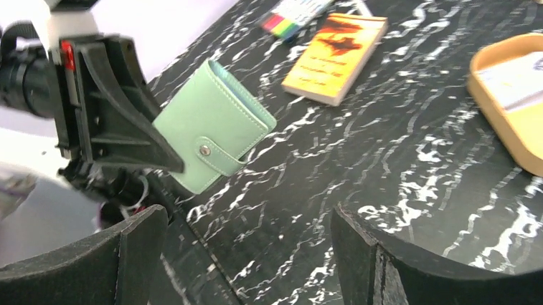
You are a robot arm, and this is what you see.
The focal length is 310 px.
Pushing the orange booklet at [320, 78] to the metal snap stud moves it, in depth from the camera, closer
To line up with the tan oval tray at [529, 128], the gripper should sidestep right.
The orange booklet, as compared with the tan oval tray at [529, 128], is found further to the left in the image.
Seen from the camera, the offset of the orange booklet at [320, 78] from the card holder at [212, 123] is 5.3 inches to the right, 4.7 inches up and 10.7 inches forward.
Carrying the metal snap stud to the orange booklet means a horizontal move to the right in the frame.
